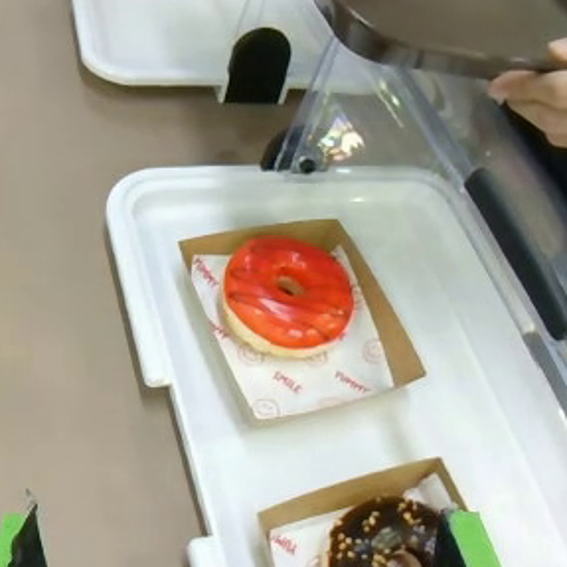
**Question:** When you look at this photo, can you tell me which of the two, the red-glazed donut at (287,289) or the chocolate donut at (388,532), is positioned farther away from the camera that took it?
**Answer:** The red-glazed donut, it's more distant.

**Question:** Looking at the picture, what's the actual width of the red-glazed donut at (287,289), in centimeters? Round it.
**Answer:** 9 centimeters or so.

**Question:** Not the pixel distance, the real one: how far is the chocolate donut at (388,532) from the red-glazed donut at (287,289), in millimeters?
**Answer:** It's about 174 millimeters.

